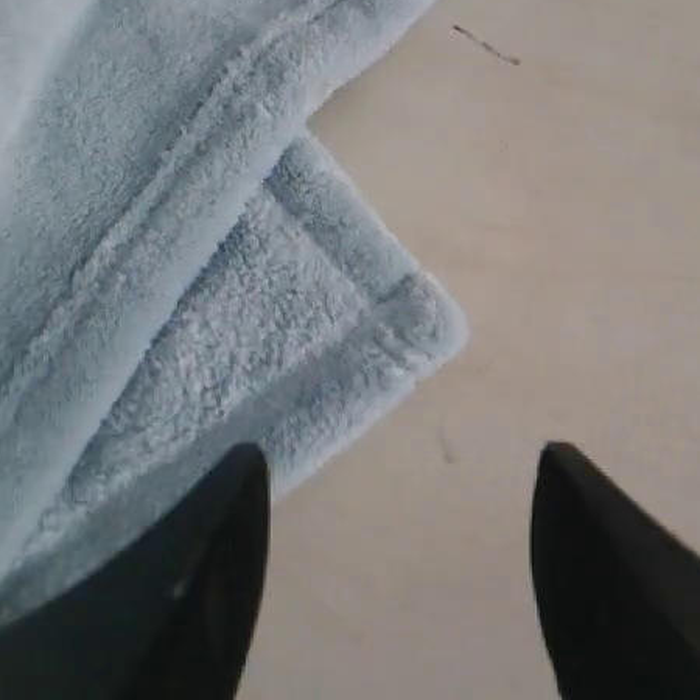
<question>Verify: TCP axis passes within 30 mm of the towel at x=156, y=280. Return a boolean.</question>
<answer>false</answer>
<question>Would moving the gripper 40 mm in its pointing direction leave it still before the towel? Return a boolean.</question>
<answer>true</answer>
